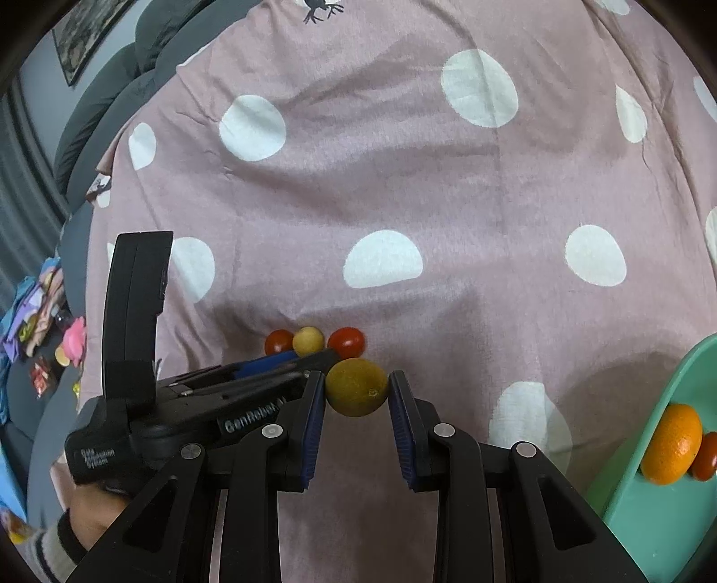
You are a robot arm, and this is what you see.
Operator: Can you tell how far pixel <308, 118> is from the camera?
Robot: 18.9 cm
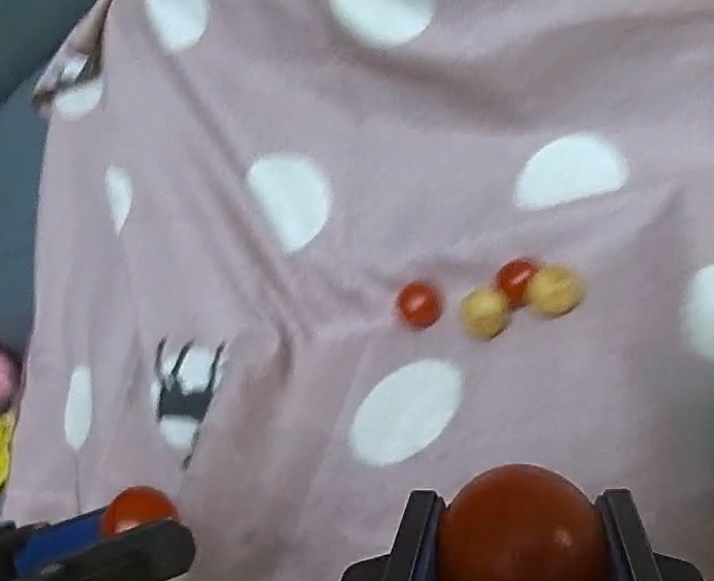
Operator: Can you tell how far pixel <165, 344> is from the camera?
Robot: 44.8 cm
